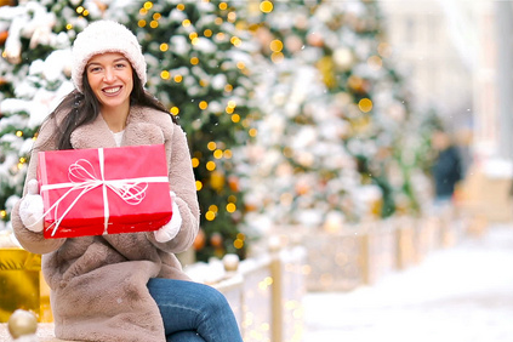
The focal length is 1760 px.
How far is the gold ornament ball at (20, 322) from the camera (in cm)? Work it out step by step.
Edges: (7, 324), (37, 324)
Physical size ≈ 8.0 cm
Size in the image = 37 - 7 = 30 px
Depth = focal length * physical size / size in the image = 1760 * 8.0 / 30 = 469.3 cm
